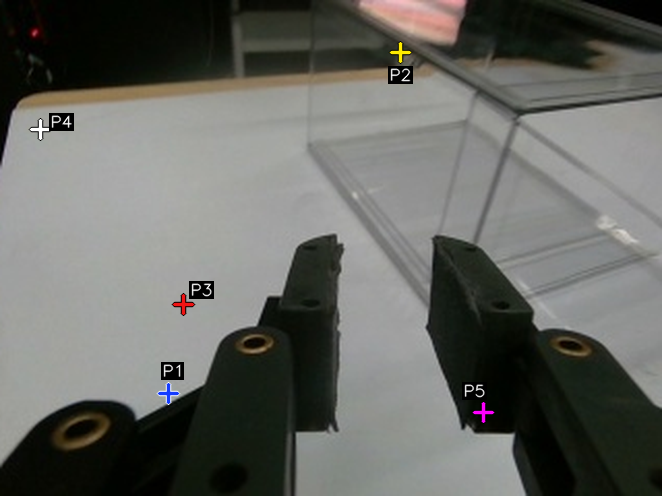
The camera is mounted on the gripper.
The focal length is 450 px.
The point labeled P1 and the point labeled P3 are 1.8 inches apart.
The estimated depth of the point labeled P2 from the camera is 8.3 inches.
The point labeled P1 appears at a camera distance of 7.0 inches.
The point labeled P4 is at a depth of 12.8 inches.
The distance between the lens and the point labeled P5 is 3.1 inches.
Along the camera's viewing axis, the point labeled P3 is 8.4 inches out.
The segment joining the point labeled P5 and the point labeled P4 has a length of 14.2 inches.
